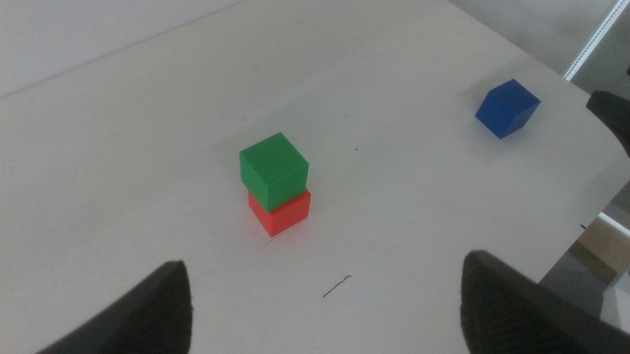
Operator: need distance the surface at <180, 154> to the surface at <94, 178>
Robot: Around 10.4 cm
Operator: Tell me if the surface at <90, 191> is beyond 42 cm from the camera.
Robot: Yes
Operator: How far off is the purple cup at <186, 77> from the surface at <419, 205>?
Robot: Not in this picture
